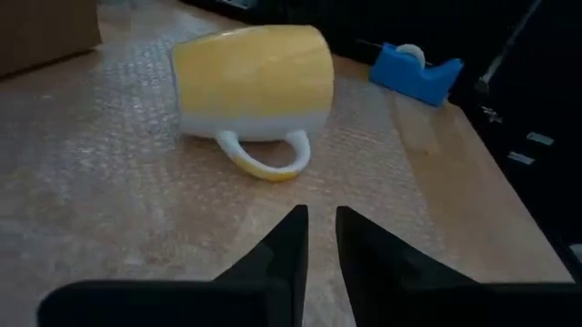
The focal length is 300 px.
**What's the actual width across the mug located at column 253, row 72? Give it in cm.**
10.6 centimeters

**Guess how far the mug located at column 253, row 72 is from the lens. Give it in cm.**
19.0 centimeters

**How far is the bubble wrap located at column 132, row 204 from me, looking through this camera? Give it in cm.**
17.1 centimeters

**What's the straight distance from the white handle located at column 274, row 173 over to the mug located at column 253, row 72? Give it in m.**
0.072 meters

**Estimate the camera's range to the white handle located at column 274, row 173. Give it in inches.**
8.4 inches

